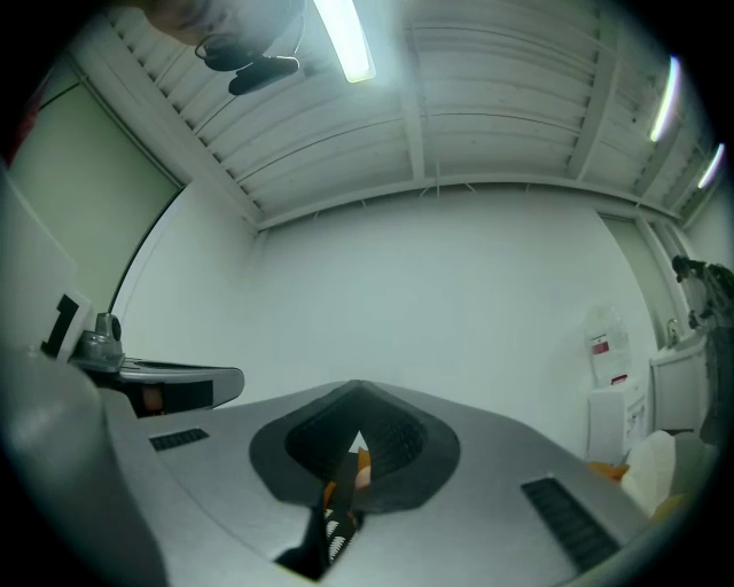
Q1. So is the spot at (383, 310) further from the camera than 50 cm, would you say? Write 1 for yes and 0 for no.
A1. 1

